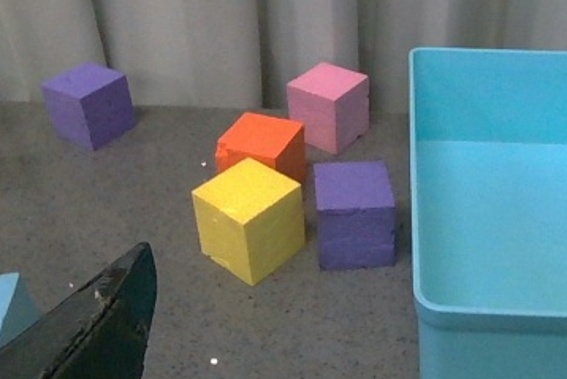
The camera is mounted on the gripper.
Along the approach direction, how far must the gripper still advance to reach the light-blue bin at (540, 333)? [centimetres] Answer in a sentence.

The fingertips would come level with the light-blue bin at (540, 333) after a forward move of 15.3 cm.

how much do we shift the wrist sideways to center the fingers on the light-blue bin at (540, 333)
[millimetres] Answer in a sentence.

The lateral move that lines the hand up with the light-blue bin at (540, 333) is 91 mm to the right.

